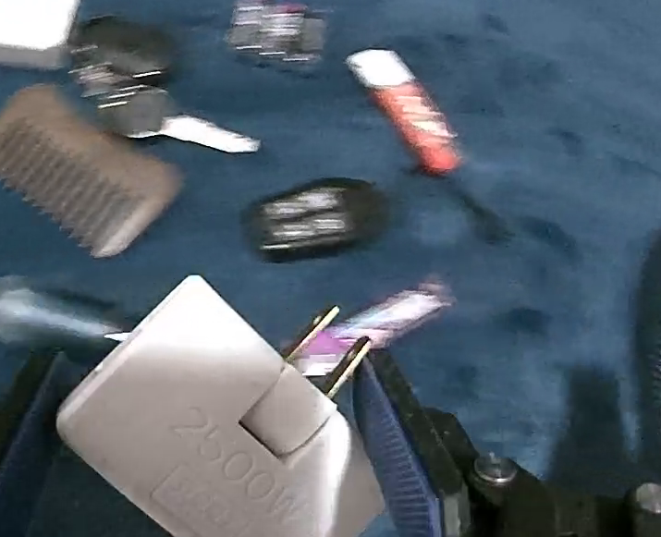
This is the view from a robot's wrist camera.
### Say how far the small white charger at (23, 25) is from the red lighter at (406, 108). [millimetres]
201 mm

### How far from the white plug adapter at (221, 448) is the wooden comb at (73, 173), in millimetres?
177 mm

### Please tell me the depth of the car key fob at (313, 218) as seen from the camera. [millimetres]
256 mm

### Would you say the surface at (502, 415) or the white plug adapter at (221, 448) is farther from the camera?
The surface at (502, 415)

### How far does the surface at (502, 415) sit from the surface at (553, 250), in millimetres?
100 mm

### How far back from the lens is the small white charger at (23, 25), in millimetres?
227 mm

